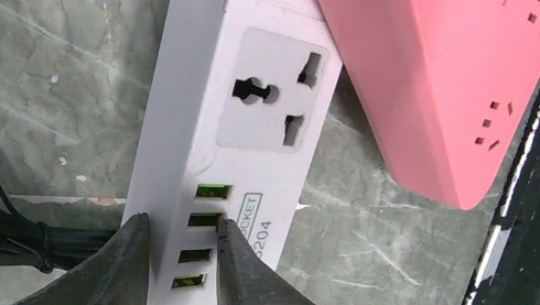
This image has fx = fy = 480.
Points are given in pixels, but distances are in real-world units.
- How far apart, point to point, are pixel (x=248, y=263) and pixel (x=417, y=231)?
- About 0.148 m apart.
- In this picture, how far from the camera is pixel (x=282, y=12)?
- Pixel (x=282, y=12) sits about 0.131 m away.
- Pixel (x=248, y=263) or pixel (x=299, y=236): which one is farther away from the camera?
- My answer is pixel (x=299, y=236).
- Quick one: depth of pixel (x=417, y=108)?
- Pixel (x=417, y=108) sits about 0.150 m away.
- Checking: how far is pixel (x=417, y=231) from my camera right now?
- The depth is 0.231 m.
